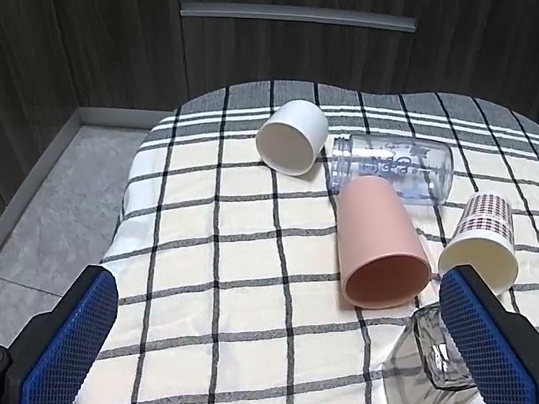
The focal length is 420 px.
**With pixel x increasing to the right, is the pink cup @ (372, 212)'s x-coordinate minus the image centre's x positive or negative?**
Positive

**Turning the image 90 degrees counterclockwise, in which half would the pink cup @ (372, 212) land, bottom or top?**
Top

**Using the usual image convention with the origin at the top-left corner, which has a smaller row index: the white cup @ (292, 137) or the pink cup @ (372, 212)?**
The white cup

